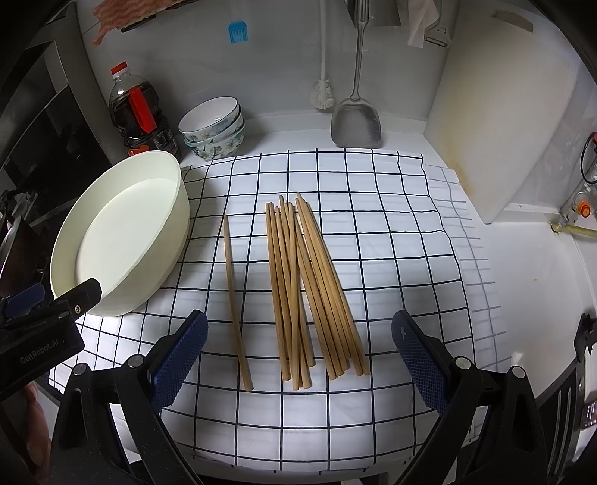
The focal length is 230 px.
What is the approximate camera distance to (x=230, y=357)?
22.7cm

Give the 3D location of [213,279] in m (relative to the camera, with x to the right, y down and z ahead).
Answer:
(-0.109, 0.032, 0.275)

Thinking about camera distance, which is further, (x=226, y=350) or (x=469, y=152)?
(x=469, y=152)

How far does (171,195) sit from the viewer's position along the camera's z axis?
323 mm

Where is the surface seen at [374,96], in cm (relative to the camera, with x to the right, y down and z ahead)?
(15.3, -32.7, 37.5)

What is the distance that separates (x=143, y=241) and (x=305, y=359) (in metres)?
0.28

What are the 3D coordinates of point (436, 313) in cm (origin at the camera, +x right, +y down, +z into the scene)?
(16.7, 7.2, 23.8)

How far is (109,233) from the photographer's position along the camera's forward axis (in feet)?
0.97

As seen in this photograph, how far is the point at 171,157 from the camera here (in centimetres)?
28.3

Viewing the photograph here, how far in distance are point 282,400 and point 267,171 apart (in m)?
0.32

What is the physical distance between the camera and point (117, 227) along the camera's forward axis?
299 millimetres

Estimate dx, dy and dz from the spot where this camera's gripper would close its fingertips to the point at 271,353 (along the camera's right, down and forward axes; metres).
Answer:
(-0.032, 0.069, 0.100)

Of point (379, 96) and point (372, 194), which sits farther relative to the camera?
point (379, 96)

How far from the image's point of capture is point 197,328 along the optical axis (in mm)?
97

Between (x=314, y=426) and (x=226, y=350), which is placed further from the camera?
(x=226, y=350)

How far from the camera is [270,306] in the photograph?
0.26 m

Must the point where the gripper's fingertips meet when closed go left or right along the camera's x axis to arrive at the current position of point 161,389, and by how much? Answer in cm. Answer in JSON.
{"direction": "left", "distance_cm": 5.1}

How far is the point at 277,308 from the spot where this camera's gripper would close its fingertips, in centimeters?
12.6

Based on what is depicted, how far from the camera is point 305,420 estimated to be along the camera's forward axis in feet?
0.62

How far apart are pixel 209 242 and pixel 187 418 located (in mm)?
232

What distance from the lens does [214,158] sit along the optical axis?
1.215ft

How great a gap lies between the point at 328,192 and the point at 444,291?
0.22 metres

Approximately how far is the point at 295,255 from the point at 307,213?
6.7 cm

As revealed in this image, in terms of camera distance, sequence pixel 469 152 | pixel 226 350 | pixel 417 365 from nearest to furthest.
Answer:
pixel 417 365 → pixel 226 350 → pixel 469 152

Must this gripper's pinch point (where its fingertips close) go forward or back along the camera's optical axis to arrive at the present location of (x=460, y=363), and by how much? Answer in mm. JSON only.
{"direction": "back", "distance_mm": 67}

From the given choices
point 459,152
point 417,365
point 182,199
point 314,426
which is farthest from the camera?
point 459,152

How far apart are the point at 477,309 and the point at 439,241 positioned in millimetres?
112
